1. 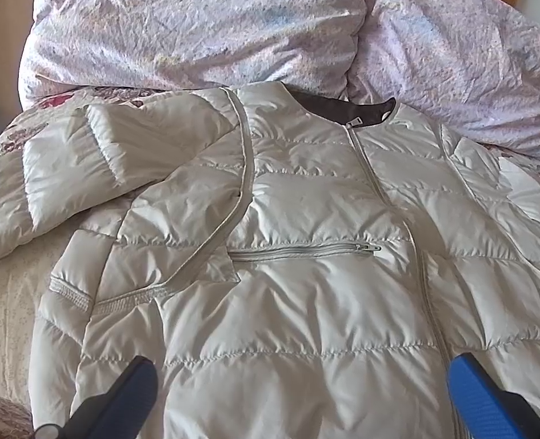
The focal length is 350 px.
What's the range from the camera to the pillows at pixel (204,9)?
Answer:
About 51.5 cm.
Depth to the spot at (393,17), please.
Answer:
Approximately 53.4 cm.
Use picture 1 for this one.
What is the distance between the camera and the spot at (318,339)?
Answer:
It's about 22.5 cm away.
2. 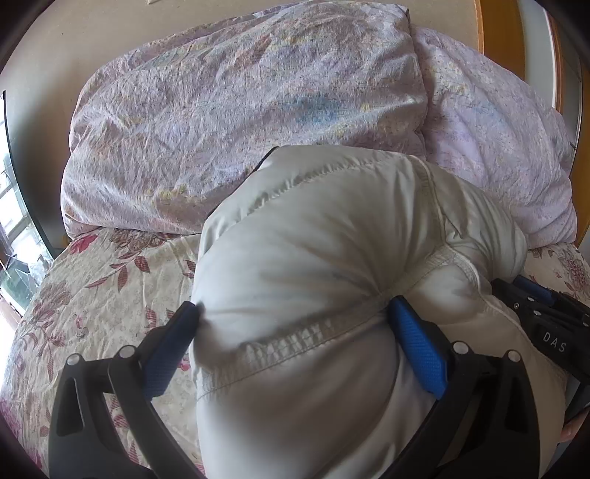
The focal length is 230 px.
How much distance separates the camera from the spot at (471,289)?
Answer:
The spot at (471,289) sits about 10.2 cm away.
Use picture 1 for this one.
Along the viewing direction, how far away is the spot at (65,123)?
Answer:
It's roughly 37.1 cm from the lens.
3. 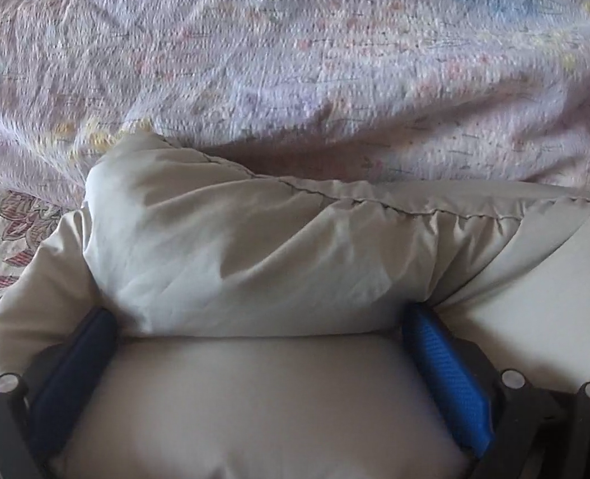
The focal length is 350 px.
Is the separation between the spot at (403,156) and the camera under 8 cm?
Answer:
no
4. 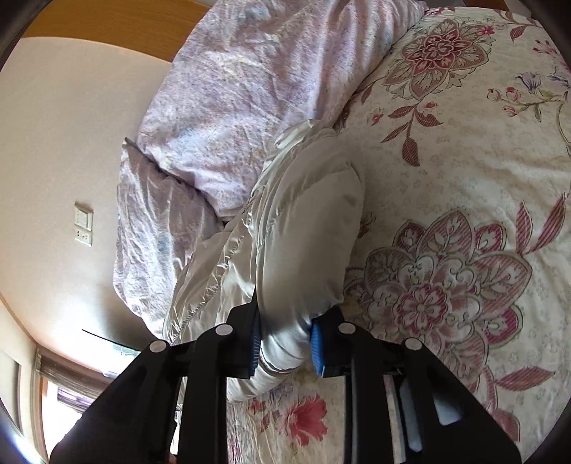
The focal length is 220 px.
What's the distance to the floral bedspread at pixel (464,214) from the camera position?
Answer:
Around 11.4 cm.
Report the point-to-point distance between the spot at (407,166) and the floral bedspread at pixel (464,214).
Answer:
That's roughly 7.4 cm.
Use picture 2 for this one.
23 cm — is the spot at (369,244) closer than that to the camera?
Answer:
yes
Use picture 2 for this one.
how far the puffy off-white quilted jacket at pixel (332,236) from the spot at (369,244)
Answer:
Roughly 2.1 cm.
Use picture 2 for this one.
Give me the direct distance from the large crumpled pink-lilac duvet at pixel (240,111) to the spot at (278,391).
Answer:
25.8 cm or so.
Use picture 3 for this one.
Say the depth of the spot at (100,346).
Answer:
Close to 9.2 cm.
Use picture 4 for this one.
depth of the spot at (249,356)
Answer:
It's roughly 6.7 cm from the lens.
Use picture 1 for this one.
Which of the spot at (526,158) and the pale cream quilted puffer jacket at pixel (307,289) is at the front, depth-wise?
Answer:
It's the pale cream quilted puffer jacket at pixel (307,289).
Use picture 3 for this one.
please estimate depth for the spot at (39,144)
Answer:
Somewhere near 14.5 cm.
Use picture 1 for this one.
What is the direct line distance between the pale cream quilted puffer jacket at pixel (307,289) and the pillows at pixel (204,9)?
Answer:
Best guess: 50.8 cm.
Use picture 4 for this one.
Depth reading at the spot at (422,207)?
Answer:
14.7 cm.
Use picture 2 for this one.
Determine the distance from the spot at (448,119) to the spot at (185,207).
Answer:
Approximately 36.7 cm.
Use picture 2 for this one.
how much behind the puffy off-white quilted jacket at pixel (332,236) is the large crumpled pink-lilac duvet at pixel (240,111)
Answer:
Around 12.0 cm, I think.
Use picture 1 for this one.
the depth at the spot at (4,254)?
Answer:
I'd say 27.1 cm.
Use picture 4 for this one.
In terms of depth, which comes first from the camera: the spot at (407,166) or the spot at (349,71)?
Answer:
The spot at (407,166).
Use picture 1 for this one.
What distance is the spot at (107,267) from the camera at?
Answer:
Around 25.5 cm.
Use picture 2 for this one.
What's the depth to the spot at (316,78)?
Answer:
The depth is 20.2 cm.
